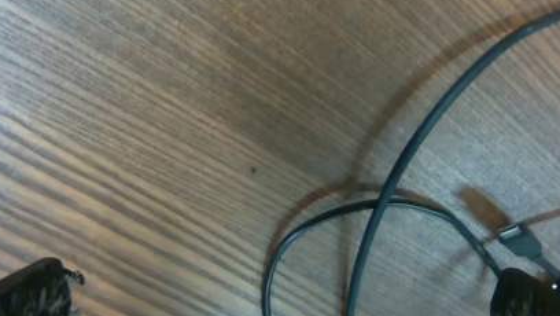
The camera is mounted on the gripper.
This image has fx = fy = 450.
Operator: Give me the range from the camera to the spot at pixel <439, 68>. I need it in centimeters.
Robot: I'd say 16.3 centimeters.
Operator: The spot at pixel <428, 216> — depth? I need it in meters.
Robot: The spot at pixel <428, 216> sits about 0.191 meters away.
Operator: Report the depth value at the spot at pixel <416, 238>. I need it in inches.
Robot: Its depth is about 7.7 inches.
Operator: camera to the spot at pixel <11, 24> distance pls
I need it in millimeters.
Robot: 129 millimeters.
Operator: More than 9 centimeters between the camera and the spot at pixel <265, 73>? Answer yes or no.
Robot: yes
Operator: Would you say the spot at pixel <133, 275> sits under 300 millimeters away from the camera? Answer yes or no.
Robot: yes
